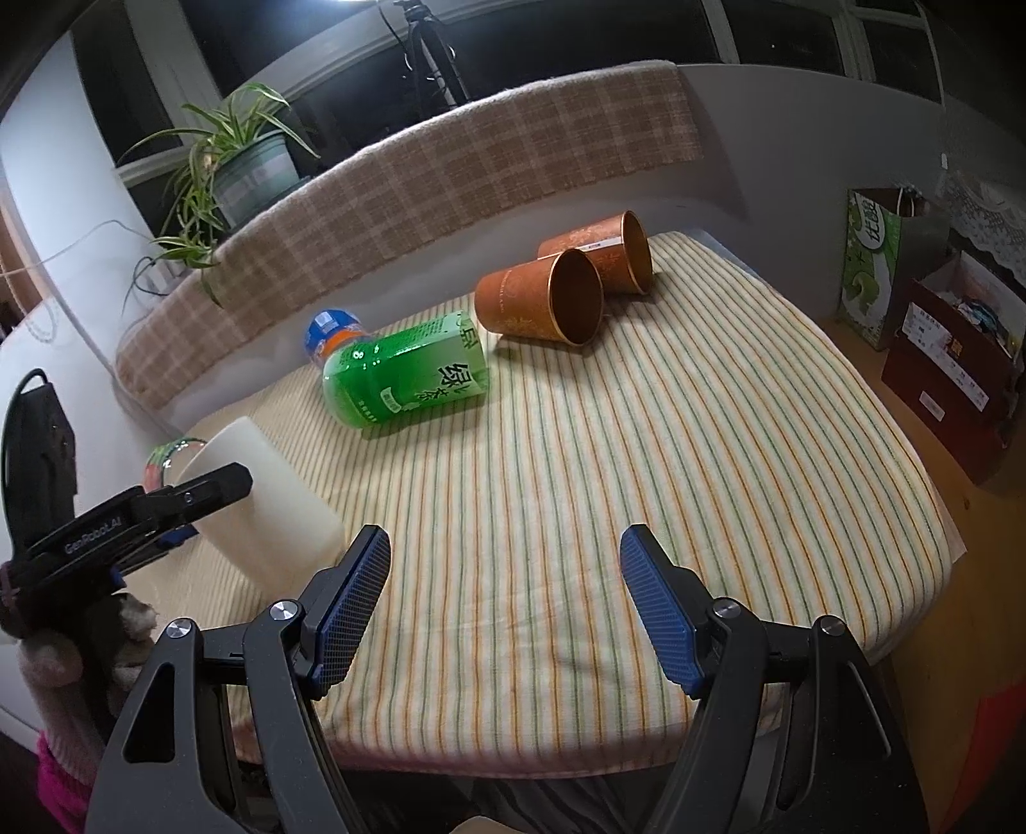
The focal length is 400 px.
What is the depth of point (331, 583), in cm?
8.2
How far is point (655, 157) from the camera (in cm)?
34.2
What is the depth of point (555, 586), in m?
0.179
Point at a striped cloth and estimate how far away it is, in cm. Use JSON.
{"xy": [710, 418], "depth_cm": 20.9}
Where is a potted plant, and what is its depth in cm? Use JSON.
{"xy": [236, 172], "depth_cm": 37.9}
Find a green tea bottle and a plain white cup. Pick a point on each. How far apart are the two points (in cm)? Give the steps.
Green tea bottle: pixel (433, 363), depth ≈ 26.1 cm
Plain white cup: pixel (279, 534), depth ≈ 18.4 cm
Gap across the image ≈ 12.5 cm
Depth gap = 26.1 - 18.4 = 7.7 cm
Total distance = sqrt(gap across the image^2 + depth gap^2) = sqrt(12.5^2 + 7.7^2) = 14.7 cm
